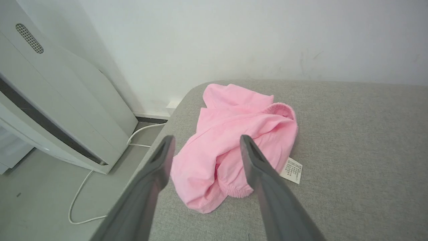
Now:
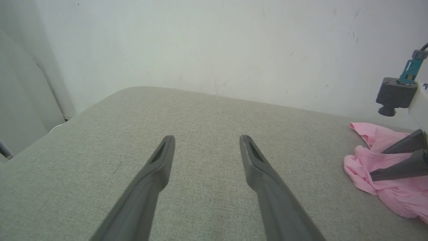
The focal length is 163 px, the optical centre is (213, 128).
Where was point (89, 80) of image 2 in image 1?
[150, 78]
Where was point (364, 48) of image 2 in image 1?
out of view
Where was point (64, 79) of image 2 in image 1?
[127, 81]
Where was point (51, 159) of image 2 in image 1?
[162, 220]
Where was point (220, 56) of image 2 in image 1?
[311, 21]
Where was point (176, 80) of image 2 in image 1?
[245, 63]
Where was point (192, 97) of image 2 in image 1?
[288, 95]
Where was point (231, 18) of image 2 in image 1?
out of view
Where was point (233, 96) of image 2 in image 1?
[326, 73]
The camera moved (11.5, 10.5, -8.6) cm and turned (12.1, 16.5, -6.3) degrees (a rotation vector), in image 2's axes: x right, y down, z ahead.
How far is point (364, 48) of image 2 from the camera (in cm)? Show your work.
Same point in image 1: out of view, so can't triangulate
Depth: about 47.9 cm
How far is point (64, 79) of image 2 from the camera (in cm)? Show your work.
Same point in image 1: (127, 81)
Lens distortion: too large to triangulate
Depth: about 76.4 cm
